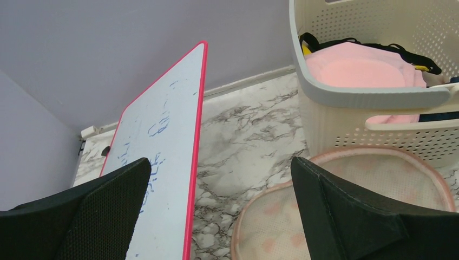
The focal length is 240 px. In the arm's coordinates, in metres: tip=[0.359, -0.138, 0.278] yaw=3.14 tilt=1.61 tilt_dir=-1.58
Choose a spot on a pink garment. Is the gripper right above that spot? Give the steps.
Pink garment: at (349, 65)
Going straight down, the gripper lands: below the image
Error right in the image ≈ 0.177 m
Error up in the image ≈ 0.239 m
Image right, in the arm's axes = (cos(yaw), sin(yaw)) = (cos(3.14), sin(3.14)) = (-1.000, 0.002)
Image up, in the arm's axes = (-sin(yaw), cos(yaw)) = (-0.002, -1.000)
Move = error right · image right + error up · image up = 0.177 · (-1.000, 0.002) + 0.239 · (-0.002, -1.000) = (-0.177, -0.239) m
New position = tip + move = (0.359, -0.138) + (-0.177, -0.239) = (0.182, -0.377) m
Distance to move = √((-0.177)² + (-0.239)²) = 0.297 m
Lined up (within 0.02 m)? 0.297 ≥ 0.02, so no
